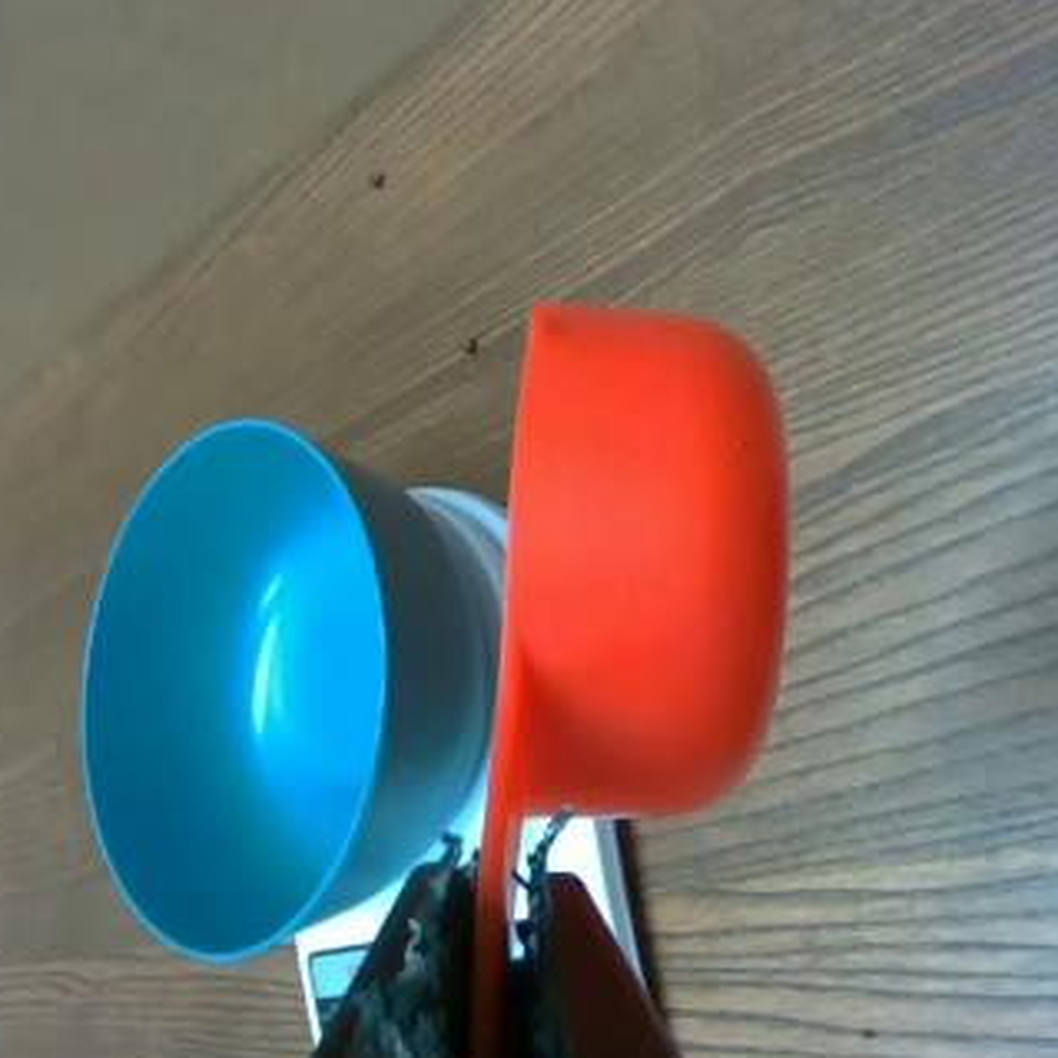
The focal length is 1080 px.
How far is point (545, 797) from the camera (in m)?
0.095
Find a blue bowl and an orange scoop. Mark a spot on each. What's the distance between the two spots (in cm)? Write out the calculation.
Blue bowl: pixel (286, 651), depth: about 41.5 cm
Orange scoop: pixel (648, 515), depth: about 8.9 cm
Gap in the image plane: about 11.3 cm
Depth gap = 41.5 - 8.9 = 32.6 cm
Distance = sqrt(gap in the image plane^2 + depth gap^2) = sqrt(11.3^2 + 32.6^2) = 34.5 cm
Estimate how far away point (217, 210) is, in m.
0.585
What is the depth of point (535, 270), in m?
0.419
